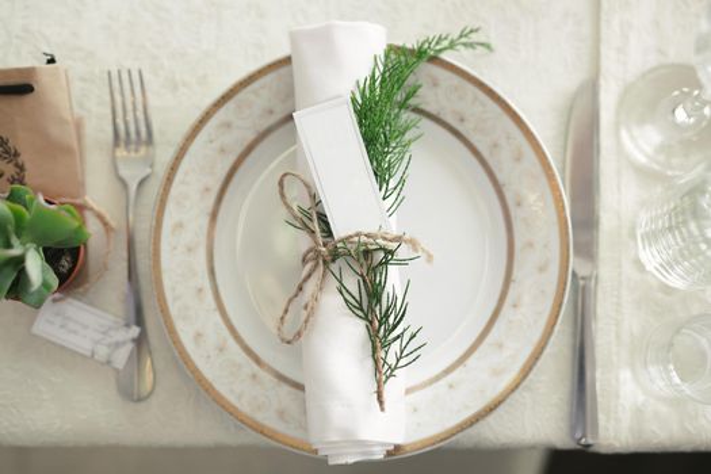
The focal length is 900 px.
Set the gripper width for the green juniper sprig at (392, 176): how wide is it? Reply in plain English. Somewhere near 6.2 centimeters.
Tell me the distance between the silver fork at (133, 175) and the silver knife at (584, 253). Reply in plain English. My estimate is 30.4 centimeters.
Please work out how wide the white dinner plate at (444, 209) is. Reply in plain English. The white dinner plate at (444, 209): about 26.5 centimeters.
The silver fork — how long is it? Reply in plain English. It comes to about 22.0 centimeters.
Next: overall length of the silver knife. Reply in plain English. It's about 23.9 centimeters long.
